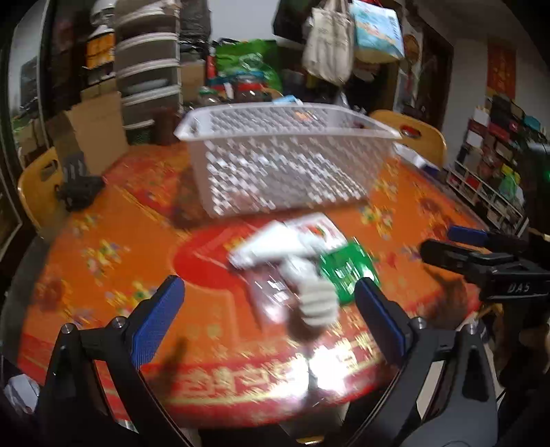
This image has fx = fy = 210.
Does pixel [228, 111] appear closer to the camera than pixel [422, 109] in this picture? Yes
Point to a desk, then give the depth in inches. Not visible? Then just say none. [113, 247], 9.3 inches
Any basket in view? Yes
